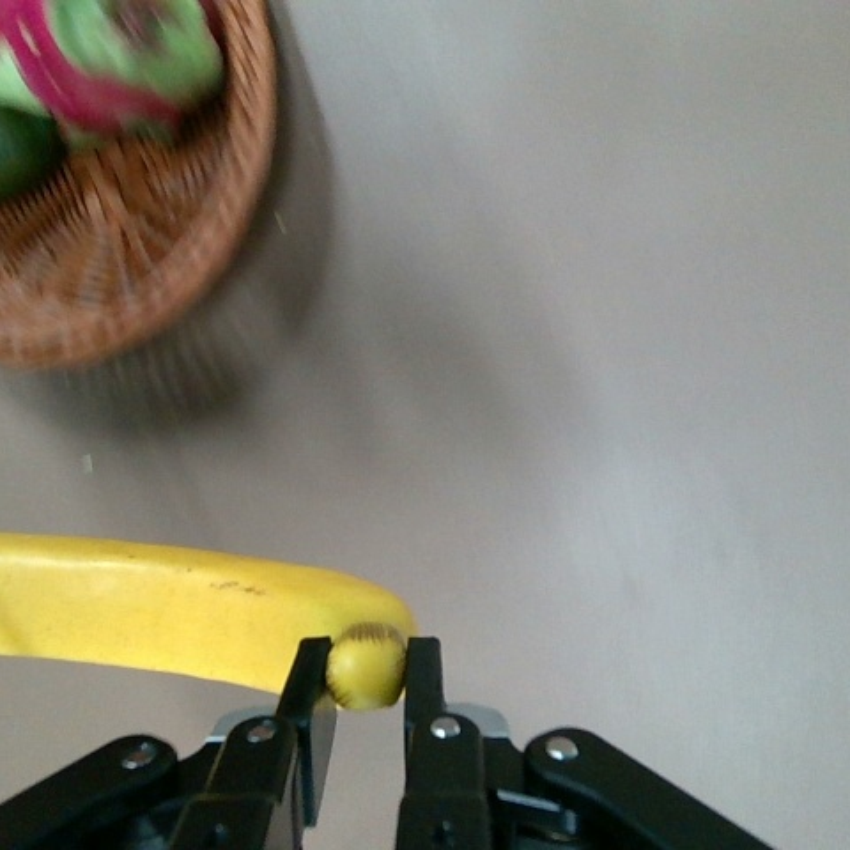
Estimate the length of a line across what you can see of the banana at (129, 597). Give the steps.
Physical size ≈ 3.2 cm
Edge pixels: (118, 667), (138, 545)
Size in pixels = sqrt((138 - 118)^2 + (667 - 545)^2) = 124 px
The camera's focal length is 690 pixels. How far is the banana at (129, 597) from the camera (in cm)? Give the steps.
Distance from the camera = focal length * physical size / size in pixels = 690 * 3.2 / 124 = 17.8 cm
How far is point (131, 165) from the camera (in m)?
0.368
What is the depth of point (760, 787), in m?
0.340
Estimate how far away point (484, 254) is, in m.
0.359
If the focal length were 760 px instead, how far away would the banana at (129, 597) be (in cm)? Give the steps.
Distance from the camera = focal length * physical size / size in pixels = 760 * 3.2 / 124 = 19.6 cm
